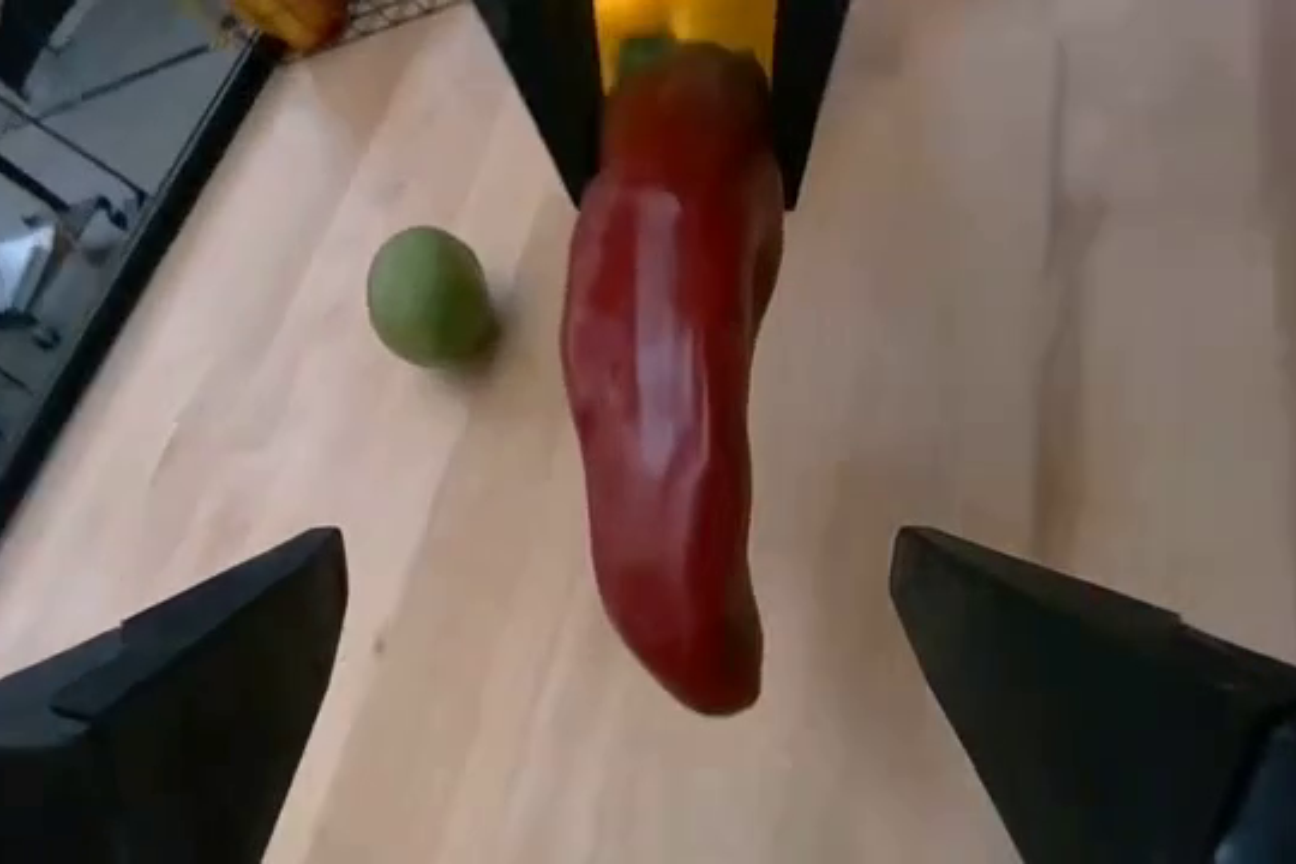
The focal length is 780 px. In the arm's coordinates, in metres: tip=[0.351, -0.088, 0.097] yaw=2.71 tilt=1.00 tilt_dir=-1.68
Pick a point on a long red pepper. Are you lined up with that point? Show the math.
Long red pepper: at (678, 229)
Where the gripper would land if lowered straight down: (620, 575)
Gap right in the picture ≈ 0.018 m
Gap up in the picture ≈ 0.045 m
Picture right, in the arm's axes = (cos(yaw), sin(yaw)) = (cos(2.71), sin(2.71)) = (-0.908, 0.418)
Picture up, in the arm's axes = (-sin(yaw), cos(yaw)) = (-0.418, -0.908)
Move = gap right * picture right + gap up * picture up = 0.018 * (-0.908, 0.418) + 0.045 * (-0.418, -0.908) = (-0.035, -0.033) m
New position = tip + move = (0.351, -0.088) + (-0.035, -0.033) = (0.316, -0.121) m
Distance to move = sqrt((-0.035)^2 + (-0.033)^2) = 0.048 m
Lined up (within 0.02 m)? 0.048 >= 0.02, so no
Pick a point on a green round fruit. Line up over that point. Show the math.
Green round fruit: at (428, 296)
Where the gripper would land if lowered straight down: (620, 575)
Gap right in the picture ≈ -0.097 m
Gap up in the picture ≈ 0.156 m
Picture right, in the arm's axes = (cos(yaw), sin(yaw)) = (cos(2.71), sin(2.71)) = (-0.908, 0.418)
Picture up, in the arm's axes = (-sin(yaw), cos(yaw)) = (-0.418, -0.908)
Move = gap right * picture right + gap up * picture up = -0.097 * (-0.908, 0.418) + 0.156 * (-0.418, -0.908) = (0.023, -0.182) m
New position = tip + move = (0.351, -0.088) + (0.023, -0.182) = (0.374, -0.270) m
Distance to move = sqrt(0.023^2 + (-0.182)^2) = 0.183 m
Lined up before the move (within 0.02 m)? 0.183 >= 0.02, so no
